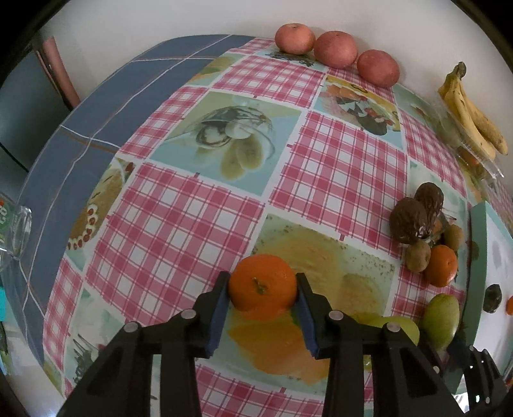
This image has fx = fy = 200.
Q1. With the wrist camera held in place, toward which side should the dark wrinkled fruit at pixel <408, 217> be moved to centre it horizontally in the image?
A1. left

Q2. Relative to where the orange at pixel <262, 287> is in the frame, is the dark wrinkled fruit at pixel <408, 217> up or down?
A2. up

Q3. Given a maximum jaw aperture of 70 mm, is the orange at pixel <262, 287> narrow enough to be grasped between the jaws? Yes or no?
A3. yes

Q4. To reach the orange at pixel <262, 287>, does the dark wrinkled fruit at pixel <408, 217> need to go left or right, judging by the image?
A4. left

